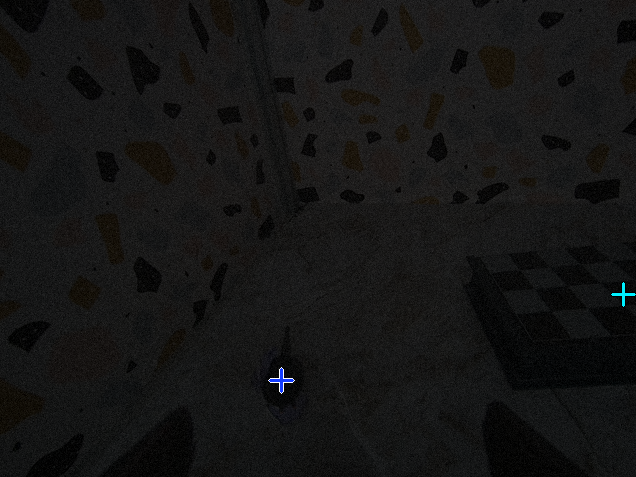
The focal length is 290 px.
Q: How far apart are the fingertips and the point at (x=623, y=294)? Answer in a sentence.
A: It measures 28.0 centimetres.
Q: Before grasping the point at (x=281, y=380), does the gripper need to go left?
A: yes
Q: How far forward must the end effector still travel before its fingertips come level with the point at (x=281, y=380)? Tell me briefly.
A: About 9.1 centimetres along the axis.
